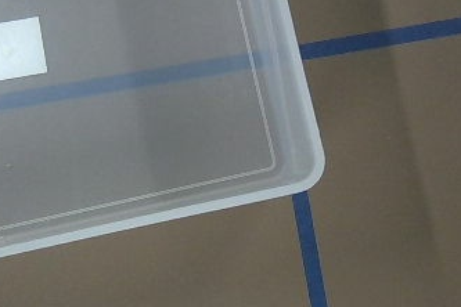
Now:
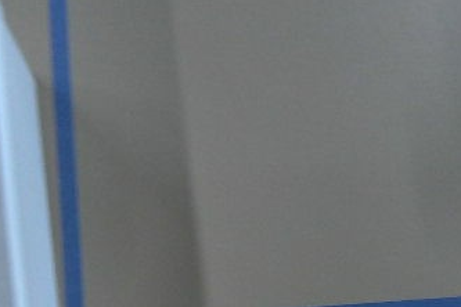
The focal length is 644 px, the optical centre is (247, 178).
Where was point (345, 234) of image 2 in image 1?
out of view
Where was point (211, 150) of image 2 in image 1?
out of view
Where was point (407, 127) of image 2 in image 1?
out of view
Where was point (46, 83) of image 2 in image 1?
out of view
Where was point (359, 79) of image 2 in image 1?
out of view
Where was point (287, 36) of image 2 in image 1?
out of view
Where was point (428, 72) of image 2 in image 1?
out of view
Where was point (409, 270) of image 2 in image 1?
out of view
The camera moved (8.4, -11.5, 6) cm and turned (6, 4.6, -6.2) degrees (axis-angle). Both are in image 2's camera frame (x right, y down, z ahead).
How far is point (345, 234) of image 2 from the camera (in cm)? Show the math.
Same point in image 1: out of view, so can't triangulate
Depth ≈ 36.4 cm
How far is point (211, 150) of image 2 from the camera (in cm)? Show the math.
Same point in image 1: out of view, so can't triangulate
Depth ≈ 36.3 cm
